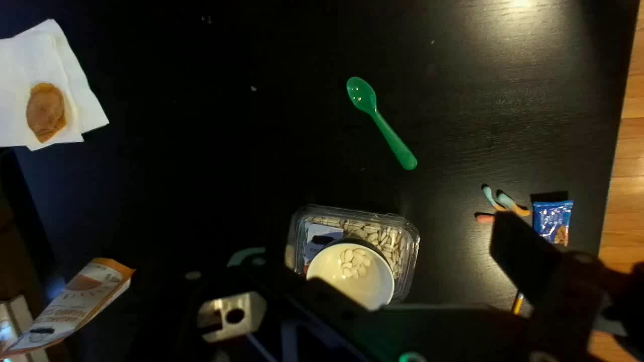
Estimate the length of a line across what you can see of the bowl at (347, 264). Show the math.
True size ≈ 10.9 cm
Opposite edges: (318, 253), (393, 290)
Size in the image = √((393 − 318)² + (290 − 253)²) = 84 px
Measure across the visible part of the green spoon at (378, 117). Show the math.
True size ≈ 15.9 cm
Opposite edges: (349, 78), (415, 166)
Size in the image = √((415 − 349)² + (166 − 78)²) = 110 px
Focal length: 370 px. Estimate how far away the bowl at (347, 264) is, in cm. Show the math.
Distance from the camera = focal length × true size / size in the image = 370 × 10.9 / 84 = 48.0 cm
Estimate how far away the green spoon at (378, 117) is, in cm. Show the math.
Distance from the camera = focal length × true size / size in the image = 370 × 15.9 / 110 = 53.5 cm
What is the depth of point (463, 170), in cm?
53.4
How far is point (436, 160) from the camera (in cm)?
53.6
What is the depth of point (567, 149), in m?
0.499
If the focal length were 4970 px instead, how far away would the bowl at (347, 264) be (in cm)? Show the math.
Distance from the camera = focal length × true size / size in the image = 4970 × 10.9 / 84 = 644.9 cm
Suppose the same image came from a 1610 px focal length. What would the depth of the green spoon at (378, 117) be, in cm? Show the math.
Distance from the camera = focal length × true size / size in the image = 1610 × 15.9 / 110 = 232.7 cm
